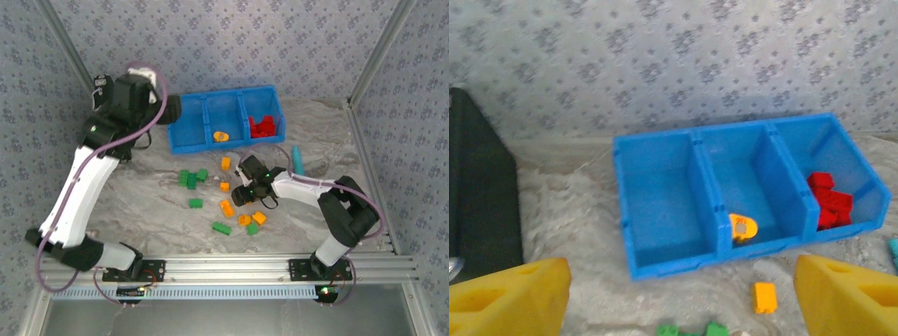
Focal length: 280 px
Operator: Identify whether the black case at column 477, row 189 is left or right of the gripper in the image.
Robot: Left.
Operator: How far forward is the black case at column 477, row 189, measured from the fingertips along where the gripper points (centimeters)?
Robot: About 24.0 cm.
